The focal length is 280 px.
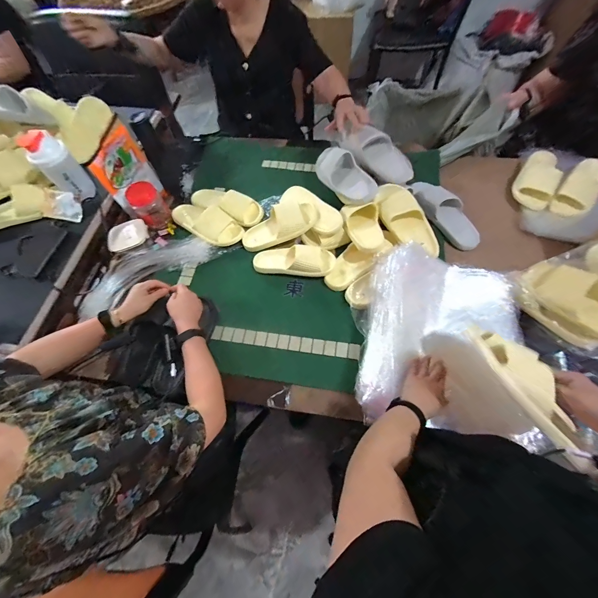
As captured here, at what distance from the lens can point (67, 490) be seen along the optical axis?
0.347 m

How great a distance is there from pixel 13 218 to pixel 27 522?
0.809m

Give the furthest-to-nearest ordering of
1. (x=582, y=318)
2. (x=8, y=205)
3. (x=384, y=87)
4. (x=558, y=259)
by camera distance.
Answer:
(x=384, y=87) → (x=8, y=205) → (x=558, y=259) → (x=582, y=318)

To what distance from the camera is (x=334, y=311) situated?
0.762m

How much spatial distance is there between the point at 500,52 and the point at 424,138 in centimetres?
86.6

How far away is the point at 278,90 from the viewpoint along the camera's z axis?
3.659 ft

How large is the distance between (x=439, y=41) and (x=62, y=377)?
2278 millimetres

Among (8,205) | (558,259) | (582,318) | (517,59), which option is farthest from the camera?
(517,59)

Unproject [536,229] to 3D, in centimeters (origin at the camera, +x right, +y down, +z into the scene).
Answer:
(69.0, -20.2, 81.8)

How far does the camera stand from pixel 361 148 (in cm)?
80.6

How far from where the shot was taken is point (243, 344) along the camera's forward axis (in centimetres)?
73.4

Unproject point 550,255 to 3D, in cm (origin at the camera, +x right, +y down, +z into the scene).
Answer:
(73.5, -12.8, 82.0)

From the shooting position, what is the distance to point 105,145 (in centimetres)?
77.1

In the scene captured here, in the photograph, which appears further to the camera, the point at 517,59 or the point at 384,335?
the point at 517,59

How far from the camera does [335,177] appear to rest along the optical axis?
0.815 metres

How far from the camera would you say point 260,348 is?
0.729m

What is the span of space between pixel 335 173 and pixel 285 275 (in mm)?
332

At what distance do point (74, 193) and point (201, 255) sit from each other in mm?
384

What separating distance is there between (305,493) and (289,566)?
0.230 meters

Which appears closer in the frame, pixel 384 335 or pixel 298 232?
pixel 384 335

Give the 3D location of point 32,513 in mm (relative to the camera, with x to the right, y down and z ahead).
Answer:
(-304, 245, 321)

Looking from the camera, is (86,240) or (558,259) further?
(86,240)

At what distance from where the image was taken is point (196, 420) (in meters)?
0.518
